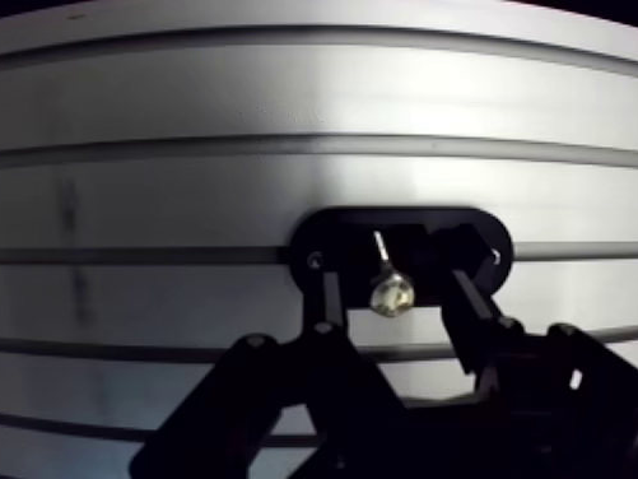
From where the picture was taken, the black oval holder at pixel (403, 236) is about 8 inches away.
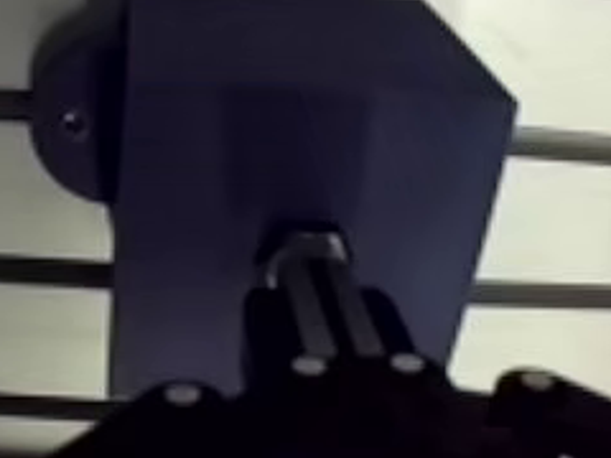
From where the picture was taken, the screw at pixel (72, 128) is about 9 inches away.
